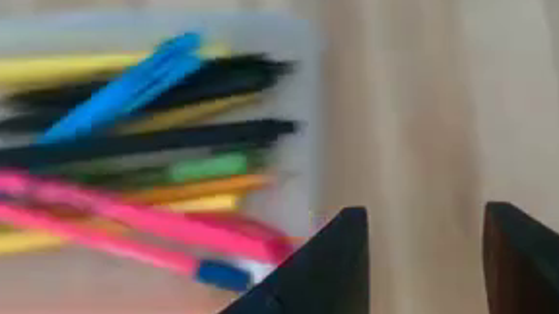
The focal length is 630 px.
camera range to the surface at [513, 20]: 11.2 inches
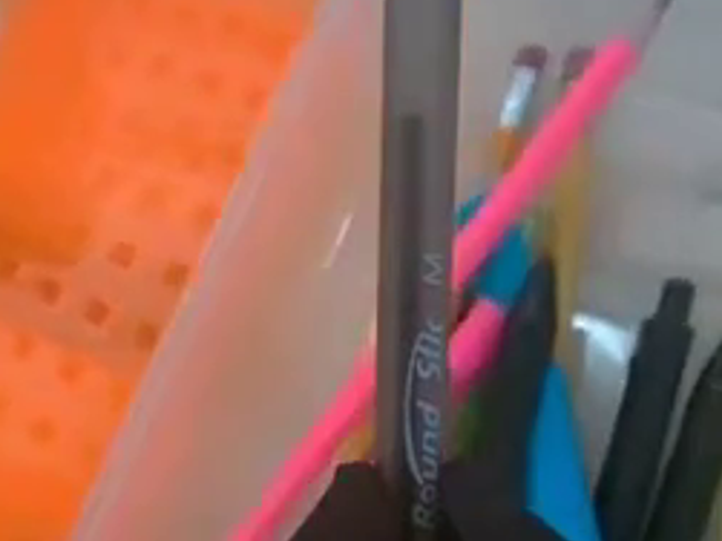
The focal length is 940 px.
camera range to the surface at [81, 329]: 9.6 inches
